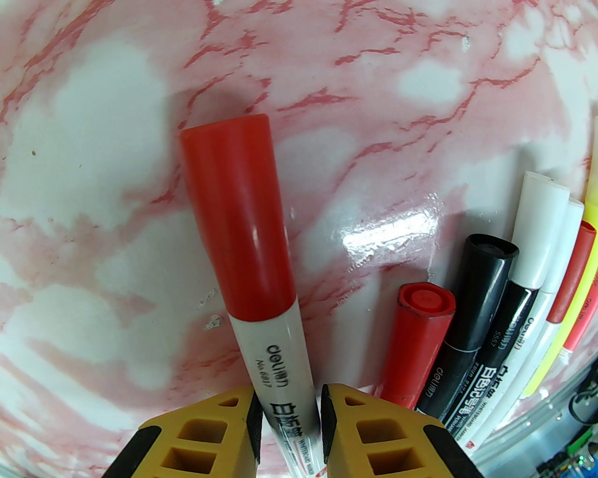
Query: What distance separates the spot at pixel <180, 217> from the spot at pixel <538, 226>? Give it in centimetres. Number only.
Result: 9.1
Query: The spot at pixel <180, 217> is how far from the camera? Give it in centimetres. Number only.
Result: 6.6
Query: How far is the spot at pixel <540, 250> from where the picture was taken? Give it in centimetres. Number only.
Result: 6.6
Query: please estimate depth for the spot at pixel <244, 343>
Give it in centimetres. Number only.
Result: 6.5
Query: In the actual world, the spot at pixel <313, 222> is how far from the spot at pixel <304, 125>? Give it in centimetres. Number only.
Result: 2.1
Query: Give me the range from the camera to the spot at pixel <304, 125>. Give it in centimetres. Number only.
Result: 6.2
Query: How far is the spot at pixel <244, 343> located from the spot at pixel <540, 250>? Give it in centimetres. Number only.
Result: 8.2
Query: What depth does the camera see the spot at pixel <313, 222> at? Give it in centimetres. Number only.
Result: 7.0
